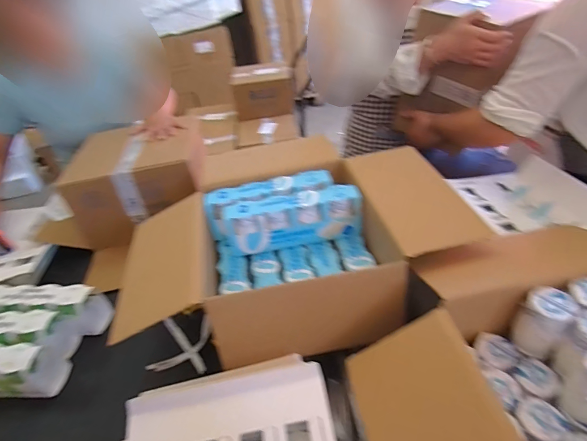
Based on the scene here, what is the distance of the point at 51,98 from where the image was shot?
113.8cm

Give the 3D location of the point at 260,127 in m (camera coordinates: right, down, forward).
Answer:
(-0.170, -0.478, 1.844)

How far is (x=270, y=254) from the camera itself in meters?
0.739

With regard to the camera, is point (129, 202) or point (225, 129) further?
point (225, 129)

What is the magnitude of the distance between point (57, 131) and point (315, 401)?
1.227 metres

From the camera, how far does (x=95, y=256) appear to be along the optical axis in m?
0.942

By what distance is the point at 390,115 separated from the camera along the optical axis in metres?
1.106

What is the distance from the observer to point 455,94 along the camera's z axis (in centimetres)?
89.7

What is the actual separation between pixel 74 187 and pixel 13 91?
0.433 metres

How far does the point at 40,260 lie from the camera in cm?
87.7

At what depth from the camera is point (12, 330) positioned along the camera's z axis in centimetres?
67.6

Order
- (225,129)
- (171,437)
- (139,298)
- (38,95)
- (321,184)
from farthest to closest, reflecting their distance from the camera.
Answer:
(225,129) → (38,95) → (321,184) → (139,298) → (171,437)

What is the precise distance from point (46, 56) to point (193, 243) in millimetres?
879

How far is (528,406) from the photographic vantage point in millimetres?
477

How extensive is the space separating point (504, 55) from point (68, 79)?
4.047 feet

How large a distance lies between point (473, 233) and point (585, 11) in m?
0.432

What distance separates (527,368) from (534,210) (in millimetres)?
368

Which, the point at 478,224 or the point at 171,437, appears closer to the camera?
the point at 171,437

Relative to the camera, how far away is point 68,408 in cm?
63.9

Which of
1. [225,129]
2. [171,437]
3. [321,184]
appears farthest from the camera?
[225,129]

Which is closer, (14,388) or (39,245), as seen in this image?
(14,388)

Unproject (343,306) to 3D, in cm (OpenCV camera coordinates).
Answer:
(8.2, 14.0, 58.3)

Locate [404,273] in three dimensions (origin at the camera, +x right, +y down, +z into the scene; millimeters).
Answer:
(172, 82, 553)
